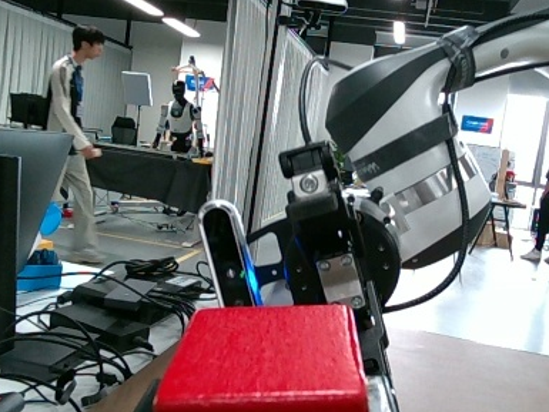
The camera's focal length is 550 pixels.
Q: Estimate the camera's range to the surface at (432, 57).
A: 44.1 cm
Q: How far apart, point to point, are the surface at (432, 57) and the surface at (285, 245)?
A: 19.7 cm
Q: Say how far the surface at (113, 304) is from the surface at (294, 401).
A: 104.7 cm
